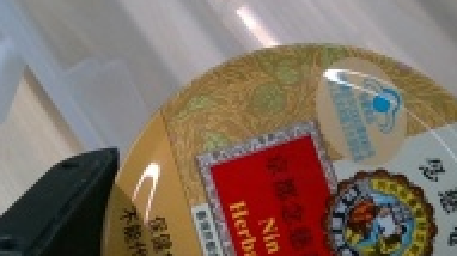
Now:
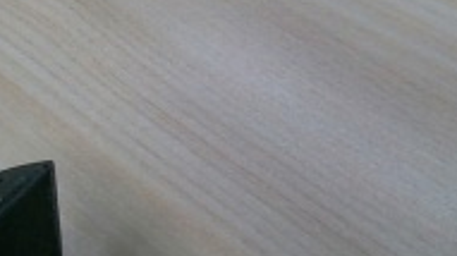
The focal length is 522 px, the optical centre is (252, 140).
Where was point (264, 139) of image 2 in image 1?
out of view
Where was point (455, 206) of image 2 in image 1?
out of view
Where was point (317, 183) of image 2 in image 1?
out of view
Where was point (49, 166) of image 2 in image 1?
on the gripper
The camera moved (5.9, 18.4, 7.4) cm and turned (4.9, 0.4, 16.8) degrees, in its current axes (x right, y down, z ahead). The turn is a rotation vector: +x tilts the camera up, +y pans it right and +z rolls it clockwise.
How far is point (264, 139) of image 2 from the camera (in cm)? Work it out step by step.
Same point in image 1: out of view, so can't triangulate
Depth ≈ 11.1 cm
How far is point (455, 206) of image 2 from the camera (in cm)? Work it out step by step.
Same point in image 1: out of view, so can't triangulate
Depth ≈ 10.3 cm
